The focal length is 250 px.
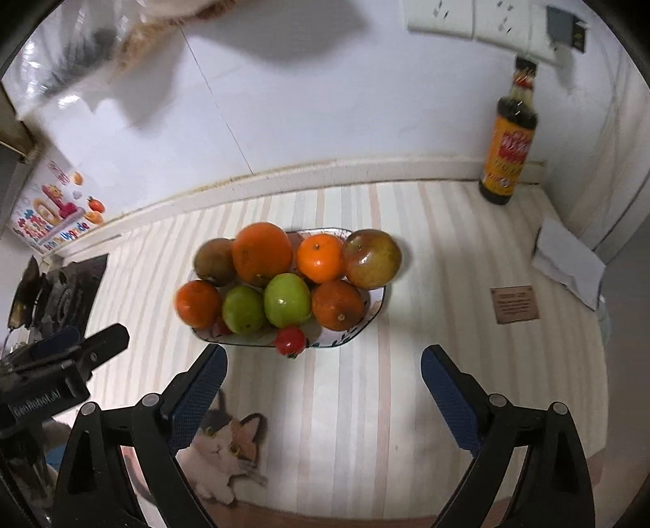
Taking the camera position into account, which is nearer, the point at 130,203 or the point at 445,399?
the point at 445,399

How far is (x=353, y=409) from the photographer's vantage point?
0.769ft

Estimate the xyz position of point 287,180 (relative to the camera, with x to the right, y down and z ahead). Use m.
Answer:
(-0.061, -0.138, 0.398)

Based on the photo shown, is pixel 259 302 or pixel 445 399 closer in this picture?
pixel 445 399

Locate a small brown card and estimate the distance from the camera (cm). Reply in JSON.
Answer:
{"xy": [516, 304], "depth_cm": 25.1}

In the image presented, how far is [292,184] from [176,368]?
1.108 feet

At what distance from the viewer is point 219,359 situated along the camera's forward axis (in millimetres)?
104

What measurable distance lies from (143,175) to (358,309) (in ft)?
1.492

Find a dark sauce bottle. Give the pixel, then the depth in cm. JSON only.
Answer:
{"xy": [507, 149], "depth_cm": 24.9}

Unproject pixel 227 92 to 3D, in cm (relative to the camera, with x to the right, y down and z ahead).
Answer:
(-13.0, -23.2, 26.6)

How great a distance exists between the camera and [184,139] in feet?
1.058

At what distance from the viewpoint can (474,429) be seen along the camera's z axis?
0.192 feet

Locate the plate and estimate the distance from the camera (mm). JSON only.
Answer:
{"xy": [380, 299], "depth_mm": 265}

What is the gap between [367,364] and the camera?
10.13 inches

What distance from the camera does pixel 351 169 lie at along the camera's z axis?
378mm

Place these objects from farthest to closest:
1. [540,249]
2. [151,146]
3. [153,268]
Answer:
1. [153,268]
2. [151,146]
3. [540,249]

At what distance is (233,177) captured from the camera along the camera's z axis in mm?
405

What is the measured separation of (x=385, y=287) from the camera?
299 millimetres

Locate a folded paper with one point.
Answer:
(566, 259)

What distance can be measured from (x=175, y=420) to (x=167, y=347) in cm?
31.9

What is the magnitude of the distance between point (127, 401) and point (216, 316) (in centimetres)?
24.5
